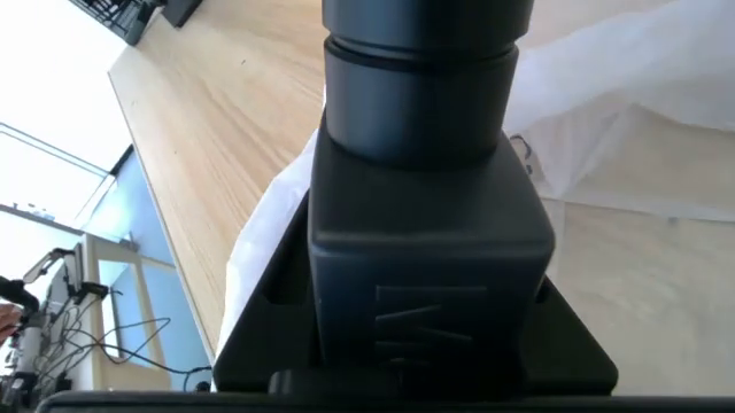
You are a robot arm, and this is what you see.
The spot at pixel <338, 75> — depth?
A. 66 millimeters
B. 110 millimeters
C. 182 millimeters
A
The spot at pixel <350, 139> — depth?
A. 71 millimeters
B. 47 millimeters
A
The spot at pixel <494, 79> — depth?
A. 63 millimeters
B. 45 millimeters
A
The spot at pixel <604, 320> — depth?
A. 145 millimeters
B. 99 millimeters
A
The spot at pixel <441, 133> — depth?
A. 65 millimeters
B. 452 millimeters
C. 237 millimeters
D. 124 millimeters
A
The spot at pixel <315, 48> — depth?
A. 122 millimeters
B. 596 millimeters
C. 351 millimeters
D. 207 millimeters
C
